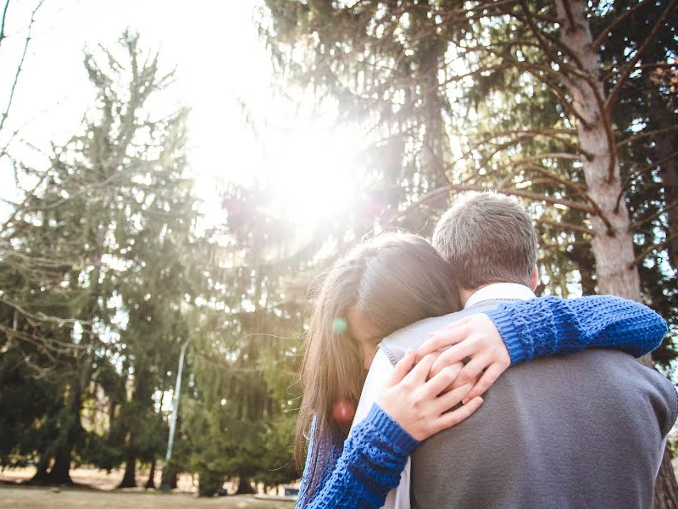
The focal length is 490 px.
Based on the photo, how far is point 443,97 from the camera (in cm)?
782

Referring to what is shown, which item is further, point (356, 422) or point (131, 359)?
point (131, 359)

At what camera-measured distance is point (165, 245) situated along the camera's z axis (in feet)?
66.3

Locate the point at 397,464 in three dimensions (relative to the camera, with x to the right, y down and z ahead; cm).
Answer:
(13, 47, 109)

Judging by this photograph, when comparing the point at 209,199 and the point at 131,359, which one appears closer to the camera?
the point at 209,199

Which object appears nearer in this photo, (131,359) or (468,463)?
(468,463)

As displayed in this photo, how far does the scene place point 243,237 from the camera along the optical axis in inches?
382

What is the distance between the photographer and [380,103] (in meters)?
6.87

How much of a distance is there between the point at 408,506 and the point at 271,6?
7.29 m

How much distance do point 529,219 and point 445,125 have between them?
7.14m

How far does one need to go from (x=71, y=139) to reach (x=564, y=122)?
7.71m

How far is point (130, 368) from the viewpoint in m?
19.6

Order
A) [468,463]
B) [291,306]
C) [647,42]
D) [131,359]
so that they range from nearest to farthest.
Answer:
[468,463] < [647,42] < [291,306] < [131,359]

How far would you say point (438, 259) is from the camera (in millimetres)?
1484

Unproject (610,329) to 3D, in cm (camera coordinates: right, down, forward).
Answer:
(67, 19, 123)

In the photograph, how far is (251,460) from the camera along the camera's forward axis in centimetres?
1084

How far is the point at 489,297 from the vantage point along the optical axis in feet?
4.39

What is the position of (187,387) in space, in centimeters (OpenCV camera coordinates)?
(-643, 564, 2042)

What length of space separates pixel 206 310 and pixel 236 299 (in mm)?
990

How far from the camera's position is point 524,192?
4513 millimetres

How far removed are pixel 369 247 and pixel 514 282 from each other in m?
0.46

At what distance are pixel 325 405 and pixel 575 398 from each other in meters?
0.75

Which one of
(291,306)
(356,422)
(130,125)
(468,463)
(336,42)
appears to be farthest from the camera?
(130,125)
